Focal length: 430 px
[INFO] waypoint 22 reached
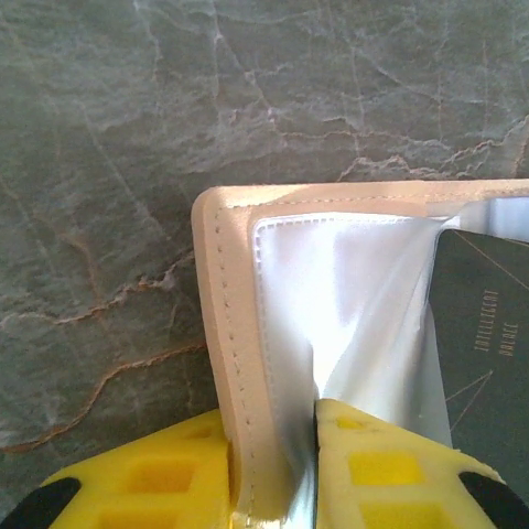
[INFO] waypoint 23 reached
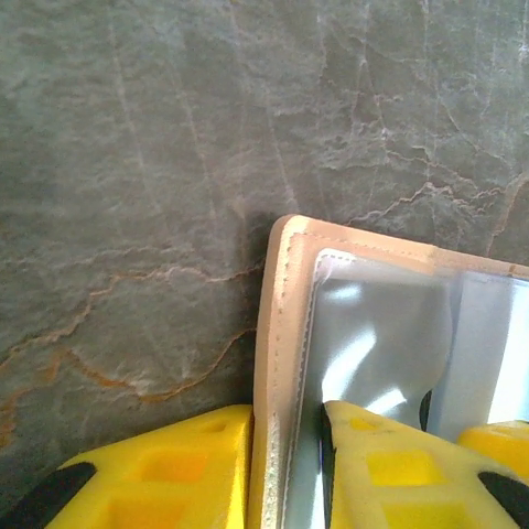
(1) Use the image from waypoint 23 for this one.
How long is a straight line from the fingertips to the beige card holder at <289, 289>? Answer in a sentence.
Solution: The separation between the fingertips and the beige card holder at <289, 289> measures 1.2 inches.
